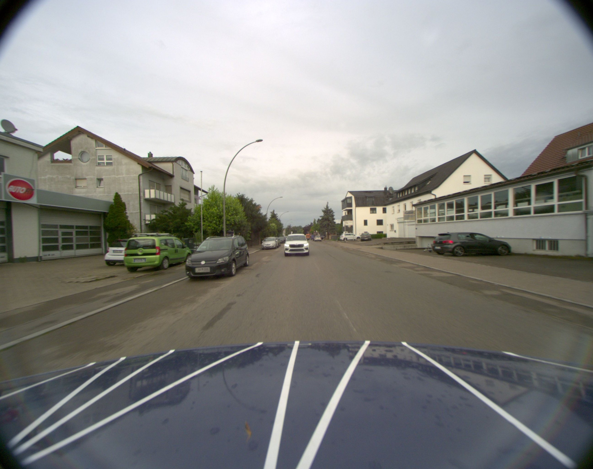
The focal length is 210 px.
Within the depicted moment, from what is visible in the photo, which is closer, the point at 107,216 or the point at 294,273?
the point at 294,273

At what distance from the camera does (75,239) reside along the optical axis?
50.7 ft

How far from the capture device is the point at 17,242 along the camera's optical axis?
1209 cm

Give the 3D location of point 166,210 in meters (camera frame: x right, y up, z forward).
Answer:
(-16.68, 3.33, 26.45)

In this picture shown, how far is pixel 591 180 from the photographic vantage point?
960 cm

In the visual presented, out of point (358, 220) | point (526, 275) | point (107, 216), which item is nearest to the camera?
point (526, 275)

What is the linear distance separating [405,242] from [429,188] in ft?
33.6

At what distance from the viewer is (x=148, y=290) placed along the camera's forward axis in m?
6.95

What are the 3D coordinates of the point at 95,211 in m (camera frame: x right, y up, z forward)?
(-15.64, 2.00, 16.10)

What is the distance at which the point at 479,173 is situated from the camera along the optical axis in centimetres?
2842

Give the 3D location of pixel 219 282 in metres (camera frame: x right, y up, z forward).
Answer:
(-2.91, -1.71, 7.79)

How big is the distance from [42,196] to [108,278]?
9.03 metres

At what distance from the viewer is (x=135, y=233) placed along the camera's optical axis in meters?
18.2

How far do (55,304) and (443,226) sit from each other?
24.4 meters

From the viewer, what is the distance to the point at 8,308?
18.0 ft

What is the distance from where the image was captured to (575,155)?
1955cm

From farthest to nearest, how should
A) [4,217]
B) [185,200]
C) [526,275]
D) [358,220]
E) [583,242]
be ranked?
[358,220] > [185,200] > [4,217] > [583,242] > [526,275]

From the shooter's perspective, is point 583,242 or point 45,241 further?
point 45,241

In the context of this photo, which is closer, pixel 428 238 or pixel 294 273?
pixel 294 273

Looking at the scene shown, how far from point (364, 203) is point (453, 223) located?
1246 inches

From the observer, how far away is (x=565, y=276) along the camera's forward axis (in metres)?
7.17

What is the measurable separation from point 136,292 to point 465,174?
37.0 meters

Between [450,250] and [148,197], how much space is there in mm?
27903
